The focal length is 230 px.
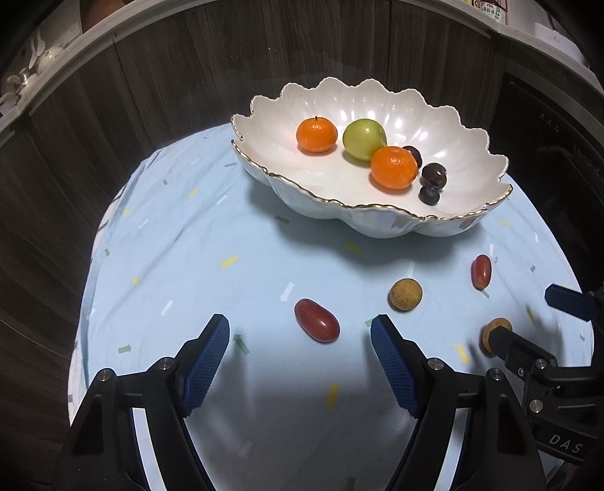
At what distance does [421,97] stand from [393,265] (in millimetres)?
265

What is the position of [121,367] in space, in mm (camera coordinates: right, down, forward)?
(-140, 88, 128)

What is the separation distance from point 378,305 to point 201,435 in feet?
0.49

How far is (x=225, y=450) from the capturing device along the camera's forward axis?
0.10 metres

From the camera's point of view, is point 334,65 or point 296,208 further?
point 334,65

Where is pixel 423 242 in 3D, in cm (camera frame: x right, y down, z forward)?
(10.9, -1.2, 18.1)

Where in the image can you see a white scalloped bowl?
(264,166)

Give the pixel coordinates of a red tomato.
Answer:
[316,320]

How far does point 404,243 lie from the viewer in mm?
182

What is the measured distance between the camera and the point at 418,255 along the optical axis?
175mm

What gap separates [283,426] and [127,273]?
0.617ft

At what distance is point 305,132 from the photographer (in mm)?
232

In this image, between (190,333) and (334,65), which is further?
(334,65)

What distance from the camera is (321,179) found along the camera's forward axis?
226 mm

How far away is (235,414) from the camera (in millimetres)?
116

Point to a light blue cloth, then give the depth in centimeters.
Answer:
(189, 264), 18.0 centimeters

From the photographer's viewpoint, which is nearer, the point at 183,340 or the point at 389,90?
the point at 183,340

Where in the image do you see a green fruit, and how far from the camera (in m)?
[363,139], 0.208 m

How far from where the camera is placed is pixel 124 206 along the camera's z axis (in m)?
0.23

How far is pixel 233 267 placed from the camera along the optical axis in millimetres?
178

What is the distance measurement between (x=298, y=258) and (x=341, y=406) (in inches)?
4.39
